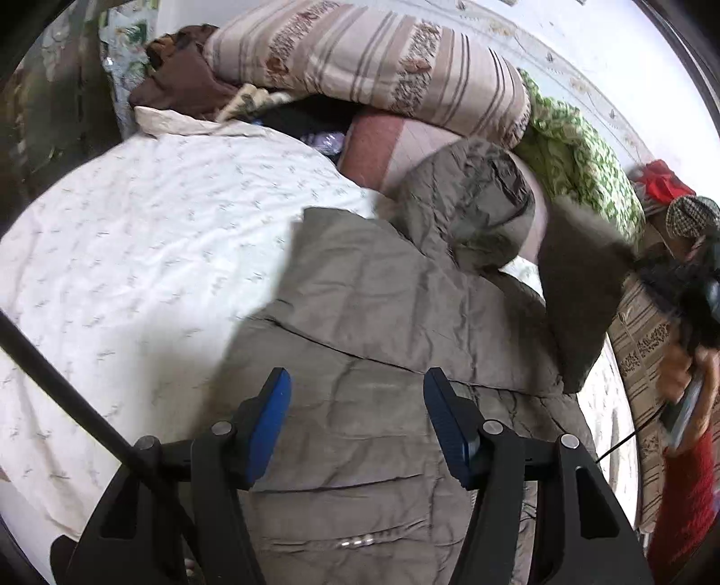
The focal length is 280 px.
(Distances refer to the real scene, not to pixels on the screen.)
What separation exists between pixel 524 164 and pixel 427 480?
730mm

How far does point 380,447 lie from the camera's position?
20.9 cm

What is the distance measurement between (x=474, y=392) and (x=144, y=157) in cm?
68.7

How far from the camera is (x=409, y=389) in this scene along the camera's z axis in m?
0.256

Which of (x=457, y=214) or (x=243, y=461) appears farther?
(x=457, y=214)

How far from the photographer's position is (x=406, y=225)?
41.9 cm

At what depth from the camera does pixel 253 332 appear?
24.1 centimetres

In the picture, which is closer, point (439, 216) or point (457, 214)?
point (439, 216)

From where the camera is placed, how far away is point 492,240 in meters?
0.450

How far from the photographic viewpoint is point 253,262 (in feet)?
1.073

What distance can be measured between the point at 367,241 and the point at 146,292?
0.877 feet

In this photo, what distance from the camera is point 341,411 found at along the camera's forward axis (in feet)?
0.723

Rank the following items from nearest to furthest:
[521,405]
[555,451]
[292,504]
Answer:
[555,451] → [292,504] → [521,405]

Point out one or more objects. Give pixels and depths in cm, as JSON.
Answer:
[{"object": "hood", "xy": [468, 203], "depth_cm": 50.6}, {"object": "white bedspread", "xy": [135, 252], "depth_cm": 26.8}, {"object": "pink pillow", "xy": [396, 144], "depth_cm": 51.3}]

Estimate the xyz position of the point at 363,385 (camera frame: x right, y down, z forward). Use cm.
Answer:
(0.5, 7.7, 24.2)

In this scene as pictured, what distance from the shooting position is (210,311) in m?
0.265

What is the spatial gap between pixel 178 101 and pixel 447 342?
69.9cm

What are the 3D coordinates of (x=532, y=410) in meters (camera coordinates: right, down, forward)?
(0.226, 0.142, 0.288)
